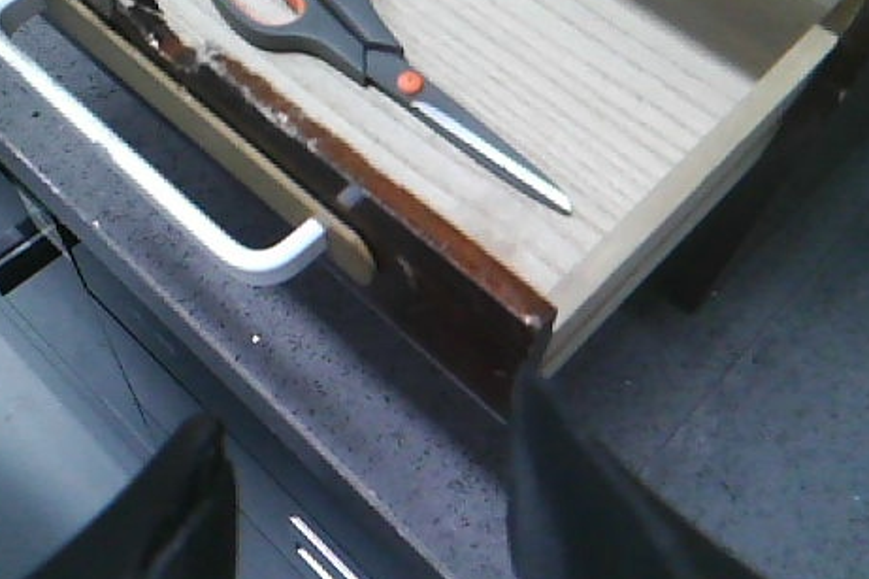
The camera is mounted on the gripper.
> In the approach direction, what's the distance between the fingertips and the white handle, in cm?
~16.6 centimeters.
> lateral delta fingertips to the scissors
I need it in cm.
1.4 centimeters left.
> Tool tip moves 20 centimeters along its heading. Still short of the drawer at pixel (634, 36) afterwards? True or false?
True.
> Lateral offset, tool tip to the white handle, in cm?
3.3 centimeters left.
